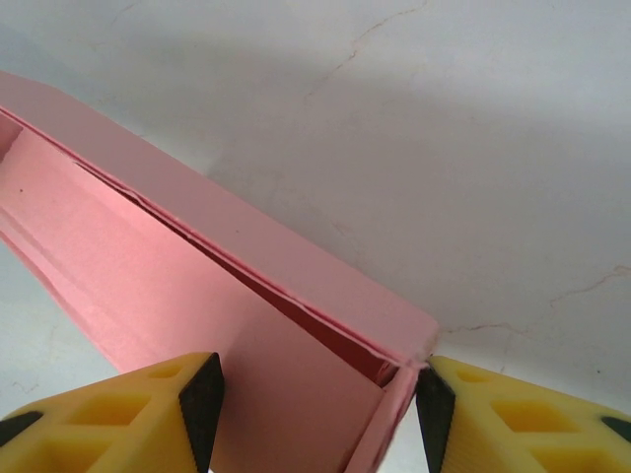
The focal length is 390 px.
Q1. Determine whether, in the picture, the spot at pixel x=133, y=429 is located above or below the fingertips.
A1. below

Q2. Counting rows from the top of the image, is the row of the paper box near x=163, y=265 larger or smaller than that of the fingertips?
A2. smaller

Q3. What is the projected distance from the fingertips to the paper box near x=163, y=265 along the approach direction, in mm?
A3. 24 mm

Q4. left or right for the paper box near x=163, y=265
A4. left

